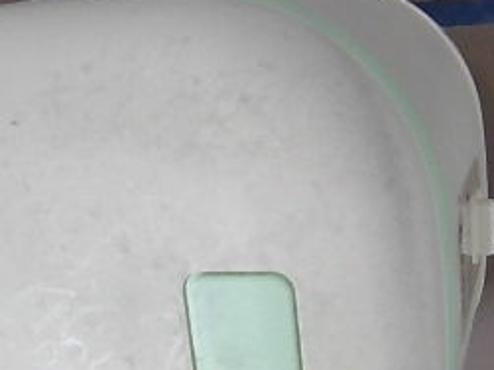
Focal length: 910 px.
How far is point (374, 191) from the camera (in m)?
0.20
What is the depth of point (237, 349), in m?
0.21
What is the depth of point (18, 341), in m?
0.23
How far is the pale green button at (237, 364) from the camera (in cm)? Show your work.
True span ≈ 2.5 cm
Endpoints: (195, 369), (299, 357)
Span in the image = sqrt((299 - 195)^2 + (369 - 357)^2) = 105 px
Distance from the camera = focal length * true span / span in the image = 910 * 2.5 / 105 = 21.7 cm
